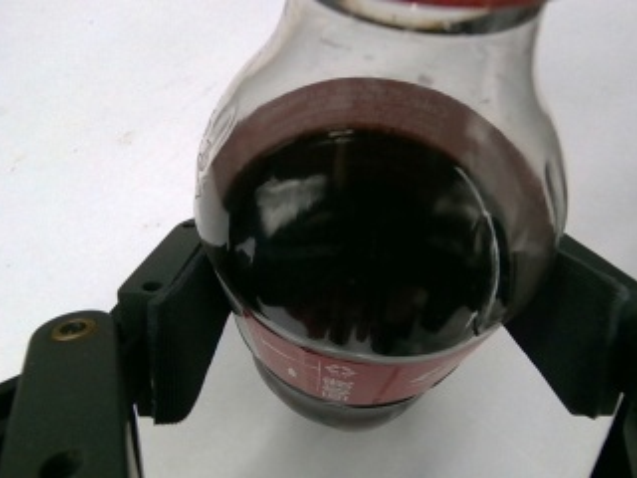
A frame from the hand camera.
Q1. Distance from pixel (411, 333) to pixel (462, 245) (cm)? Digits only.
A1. 1.7

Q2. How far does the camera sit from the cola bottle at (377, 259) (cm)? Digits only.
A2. 6.8

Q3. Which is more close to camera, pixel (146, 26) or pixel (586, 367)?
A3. pixel (586, 367)

